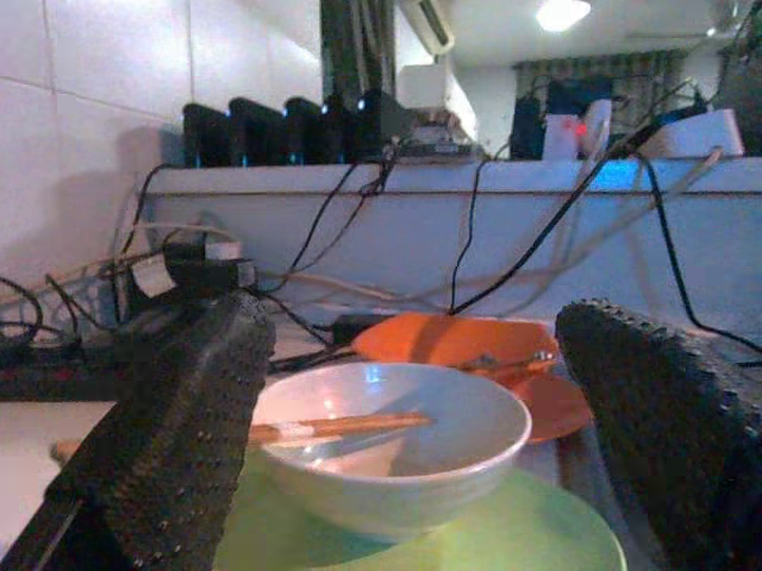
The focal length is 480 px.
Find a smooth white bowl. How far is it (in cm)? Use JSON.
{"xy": [389, 487], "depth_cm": 20.4}
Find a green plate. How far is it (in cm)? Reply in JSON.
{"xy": [530, 526], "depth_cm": 26.6}
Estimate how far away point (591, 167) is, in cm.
55.2
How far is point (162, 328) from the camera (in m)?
0.464
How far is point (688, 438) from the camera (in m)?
0.065
